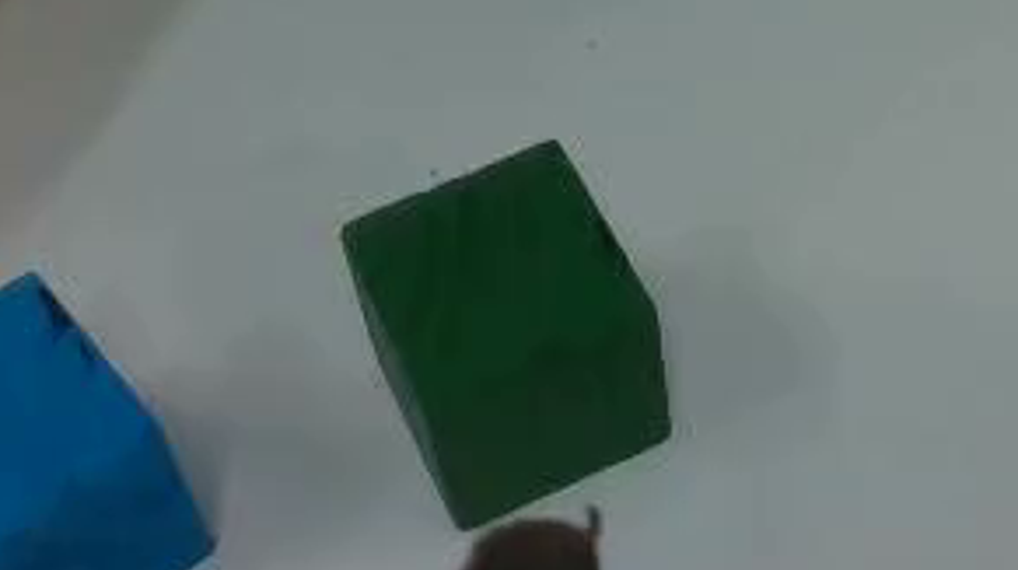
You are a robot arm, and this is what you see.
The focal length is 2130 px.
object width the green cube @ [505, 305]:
2.0 inches
